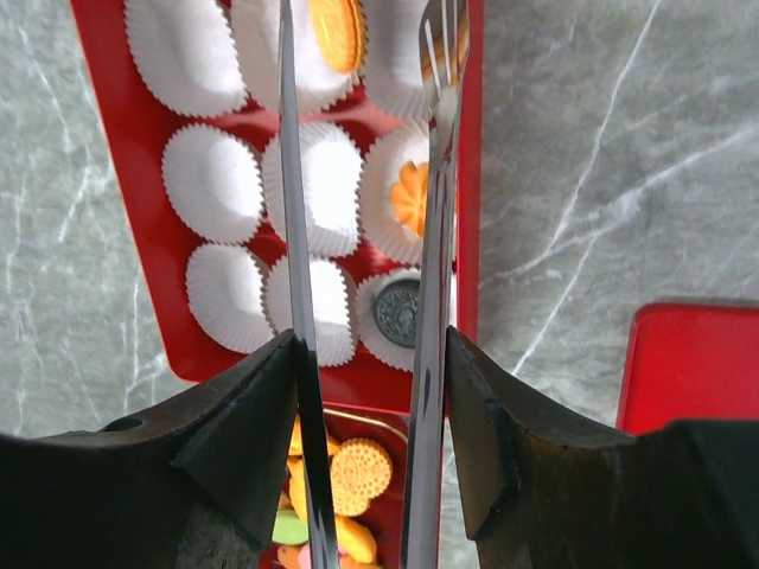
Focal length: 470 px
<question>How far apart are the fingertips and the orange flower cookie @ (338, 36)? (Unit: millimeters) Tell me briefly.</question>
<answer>About 166 mm from the orange flower cookie @ (338, 36).</answer>
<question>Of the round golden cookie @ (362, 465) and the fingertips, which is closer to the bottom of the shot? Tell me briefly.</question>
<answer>The round golden cookie @ (362, 465) is closer to the bottom edge than the fingertips.</answer>
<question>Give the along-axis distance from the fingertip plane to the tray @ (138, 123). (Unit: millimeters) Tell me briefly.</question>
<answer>Close to 163 mm.</answer>
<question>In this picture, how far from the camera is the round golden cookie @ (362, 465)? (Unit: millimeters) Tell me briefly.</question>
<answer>About 358 mm.</answer>
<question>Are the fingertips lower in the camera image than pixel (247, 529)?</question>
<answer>No.</answer>
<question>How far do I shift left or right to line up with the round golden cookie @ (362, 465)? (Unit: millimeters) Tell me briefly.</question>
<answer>It comes to 15 mm to the left.</answer>
